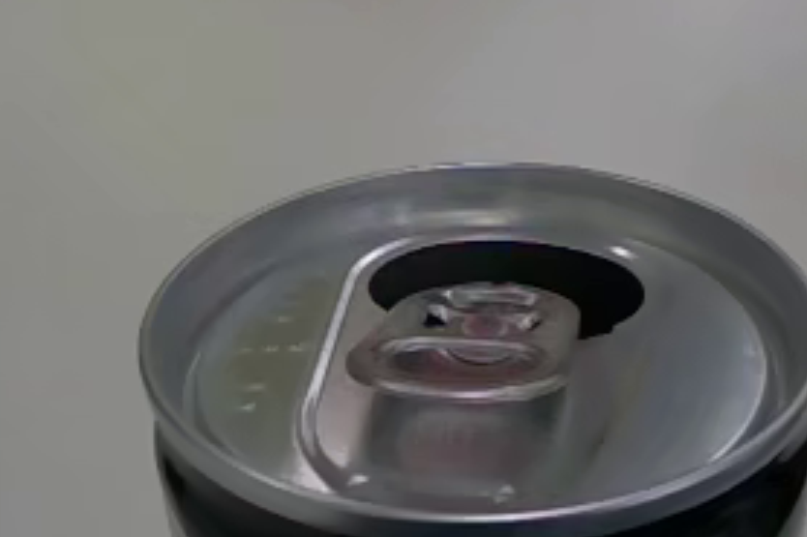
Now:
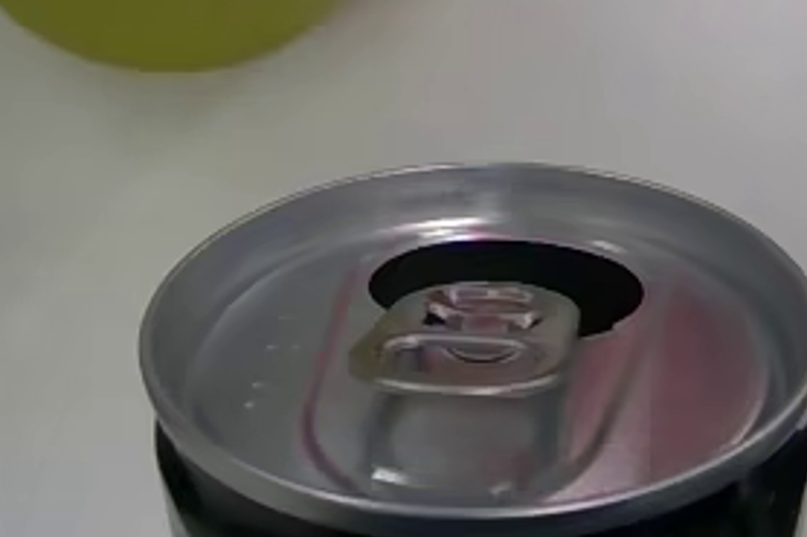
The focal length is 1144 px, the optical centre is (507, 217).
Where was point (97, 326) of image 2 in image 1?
[52, 30]
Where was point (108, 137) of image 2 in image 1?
out of view
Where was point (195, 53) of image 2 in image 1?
out of view
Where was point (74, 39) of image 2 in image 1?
out of view
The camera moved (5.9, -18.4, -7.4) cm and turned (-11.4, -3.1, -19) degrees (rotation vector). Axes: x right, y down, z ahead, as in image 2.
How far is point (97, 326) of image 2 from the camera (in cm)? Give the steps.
Same point in image 1: (52, 30)
Lens distortion: small
Corrected for the turn = (52, 30) rotated by (11.4, 3.1, 19) degrees = (221, -343)
Disparity in y = -343 − 326 = -669 px
Pixels from centre = -343 − 217 = -560 px
Depth = (focal length × move down − pixels from centre × move ahead) / disparity = (1144 × (-18.4) − (-560) × (-7.4)) / (-669) = (-21049.6 − 4144) / (-669) = -25193.6 / (-669) = 37.7 cm
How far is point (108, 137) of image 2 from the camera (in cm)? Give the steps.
Same point in image 1: out of view, so can't triangulate
Depth ≈ 40.5 cm
